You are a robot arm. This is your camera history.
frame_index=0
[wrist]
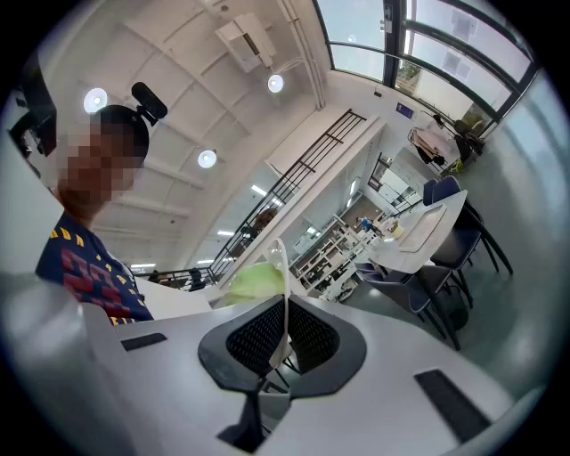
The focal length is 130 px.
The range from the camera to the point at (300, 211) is 3.64 metres.
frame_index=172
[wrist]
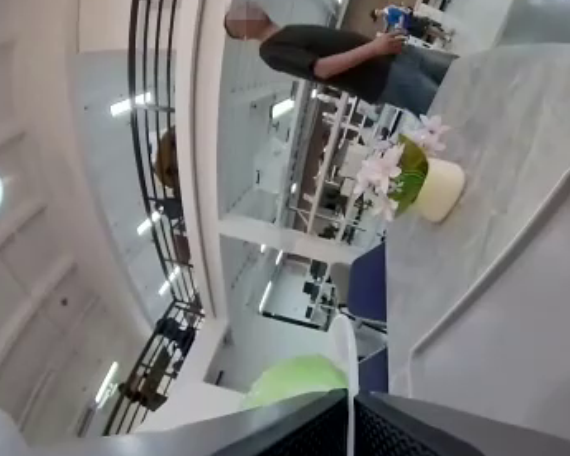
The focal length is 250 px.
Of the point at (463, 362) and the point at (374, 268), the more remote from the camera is the point at (374, 268).
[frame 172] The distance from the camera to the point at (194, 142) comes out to 2.95 metres.
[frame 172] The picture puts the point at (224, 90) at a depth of 2.65 metres.
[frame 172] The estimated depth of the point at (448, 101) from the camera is 0.61 metres.
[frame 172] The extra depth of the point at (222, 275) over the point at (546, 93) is 4.09 metres.
